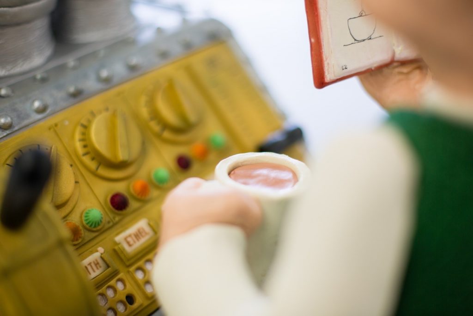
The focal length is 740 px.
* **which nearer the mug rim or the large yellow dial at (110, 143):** The mug rim.
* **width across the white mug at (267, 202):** 2 cm.
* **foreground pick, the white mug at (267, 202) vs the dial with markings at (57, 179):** The white mug.
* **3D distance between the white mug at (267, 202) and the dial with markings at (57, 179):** 5 cm.
